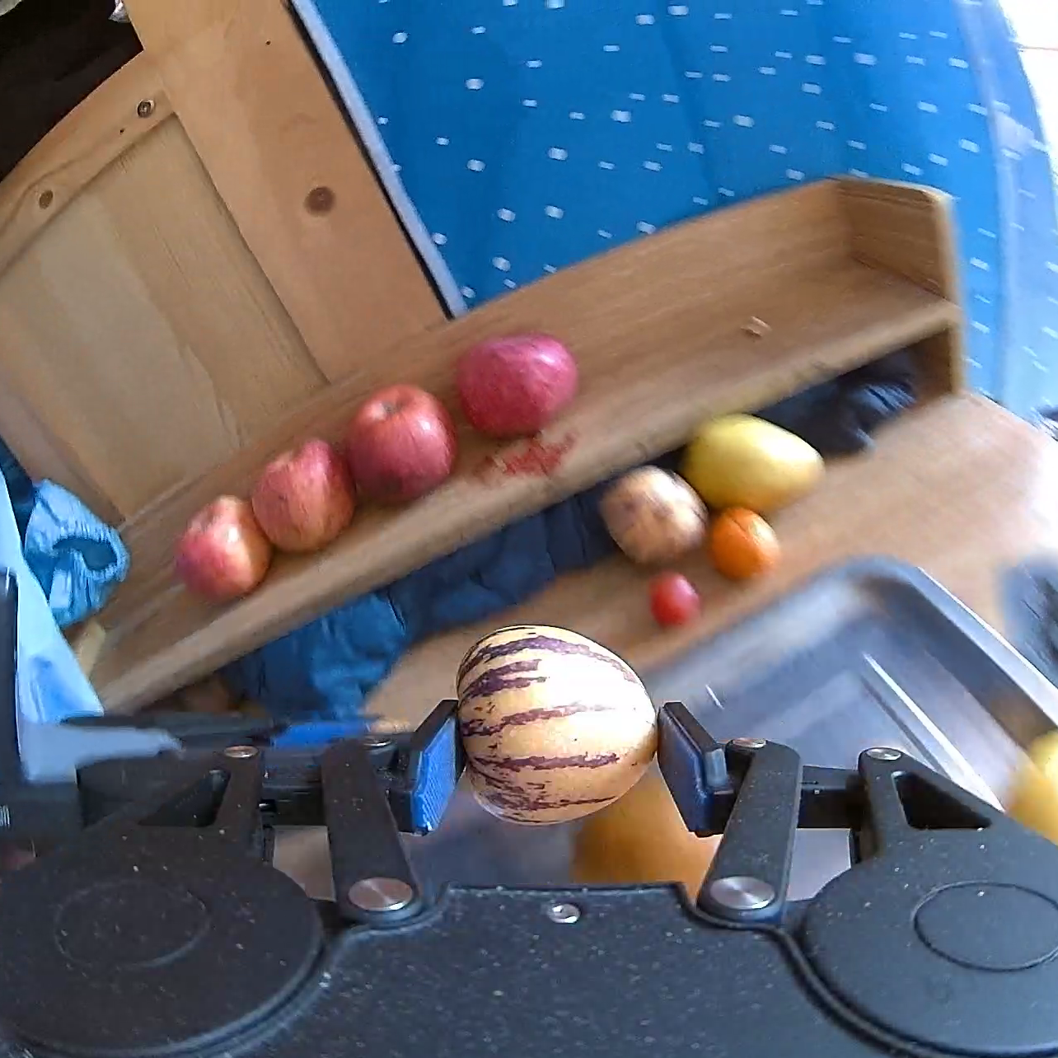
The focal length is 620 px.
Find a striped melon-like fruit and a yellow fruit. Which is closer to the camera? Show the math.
Striped melon-like fruit: at (557, 719), depth ≈ 12.3 cm
Yellow fruit: at (750, 462), depth ≈ 30.5 cm
Compare the depths: 12.3 < 30.5
Closer: striped melon-like fruit
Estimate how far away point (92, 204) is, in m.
0.26
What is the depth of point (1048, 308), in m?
0.36
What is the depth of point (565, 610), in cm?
34.3
